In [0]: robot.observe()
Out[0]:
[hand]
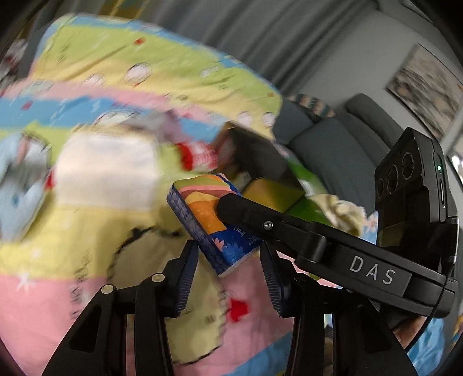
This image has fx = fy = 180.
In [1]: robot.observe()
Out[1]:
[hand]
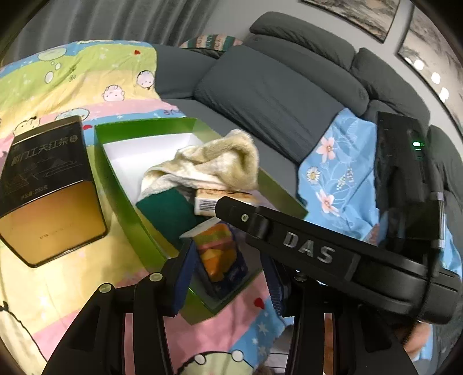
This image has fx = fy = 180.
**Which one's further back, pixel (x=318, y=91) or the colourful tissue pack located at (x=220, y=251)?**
pixel (x=318, y=91)

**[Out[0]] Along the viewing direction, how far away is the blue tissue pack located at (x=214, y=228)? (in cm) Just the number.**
11.1

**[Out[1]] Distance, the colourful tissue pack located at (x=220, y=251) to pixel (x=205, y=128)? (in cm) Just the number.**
23.9

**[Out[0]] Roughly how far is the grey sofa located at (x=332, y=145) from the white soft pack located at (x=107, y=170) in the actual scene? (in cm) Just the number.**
94.9

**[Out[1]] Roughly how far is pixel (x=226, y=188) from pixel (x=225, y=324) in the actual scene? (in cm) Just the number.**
15.4

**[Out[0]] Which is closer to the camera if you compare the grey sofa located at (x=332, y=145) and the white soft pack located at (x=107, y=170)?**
white soft pack

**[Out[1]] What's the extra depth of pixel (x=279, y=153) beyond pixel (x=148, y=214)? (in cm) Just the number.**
42.9

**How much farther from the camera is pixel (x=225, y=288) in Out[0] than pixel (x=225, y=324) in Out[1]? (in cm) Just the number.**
3.6

